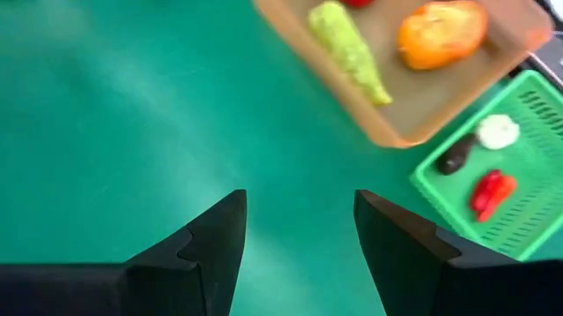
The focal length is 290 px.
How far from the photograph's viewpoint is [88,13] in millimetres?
337

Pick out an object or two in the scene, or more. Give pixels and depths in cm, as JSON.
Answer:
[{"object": "green bin", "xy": [521, 176], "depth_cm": 30.0}, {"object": "green cucumber", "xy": [348, 47], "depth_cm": 27.8}]

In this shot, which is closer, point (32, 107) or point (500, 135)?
point (500, 135)

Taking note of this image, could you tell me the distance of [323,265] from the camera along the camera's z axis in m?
0.292

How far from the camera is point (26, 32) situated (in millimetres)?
335

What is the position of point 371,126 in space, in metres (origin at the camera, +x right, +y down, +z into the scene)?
(0.087, -0.030, 0.277)

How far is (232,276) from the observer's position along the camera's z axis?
0.277 ft

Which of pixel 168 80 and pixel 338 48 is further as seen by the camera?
pixel 168 80

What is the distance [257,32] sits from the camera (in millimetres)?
332

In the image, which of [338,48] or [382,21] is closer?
[338,48]

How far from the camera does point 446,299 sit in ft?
0.201

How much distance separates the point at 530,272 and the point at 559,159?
0.345m

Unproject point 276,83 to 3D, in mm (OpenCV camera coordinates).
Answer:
(-6, -84, 322)

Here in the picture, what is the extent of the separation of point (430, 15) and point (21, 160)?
452mm

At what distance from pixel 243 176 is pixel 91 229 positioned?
16.9cm

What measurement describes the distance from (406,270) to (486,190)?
0.272 m

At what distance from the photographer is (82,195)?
1.001ft

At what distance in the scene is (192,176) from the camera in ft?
1.008
